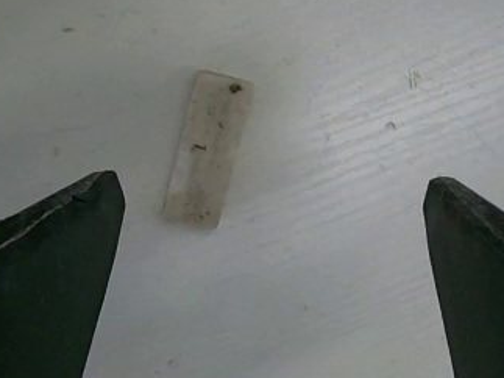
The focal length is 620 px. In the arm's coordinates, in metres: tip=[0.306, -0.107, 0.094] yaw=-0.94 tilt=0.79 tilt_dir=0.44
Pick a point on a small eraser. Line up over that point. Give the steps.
Small eraser: pixel (222, 99)
Going straight down, the gripper lands at: (242, 147)
Error right in the picture ≈ -0.007 m
Error up in the picture ≈ 0.018 m
Picture right, in the arm's axes = (cos(yaw), sin(yaw)) = (cos(-0.94), sin(-0.94)) = (0.590, -0.808)
Picture up, in the arm's axes = (-sin(yaw), cos(yaw)) = (0.808, 0.590)
Move = error right × picture right + error up × picture up = -0.007 × (0.590, -0.808) + 0.018 × (0.808, 0.590) = (0.010, 0.016) m
New position = tip + move = (0.306, -0.107) + (0.010, 0.016) = (0.316, -0.091) m
Distance to move = √(0.010² + 0.016²) = 0.019 m
Lined up to begin with (within 0.02 m)? 0.019 < 0.02, so yes
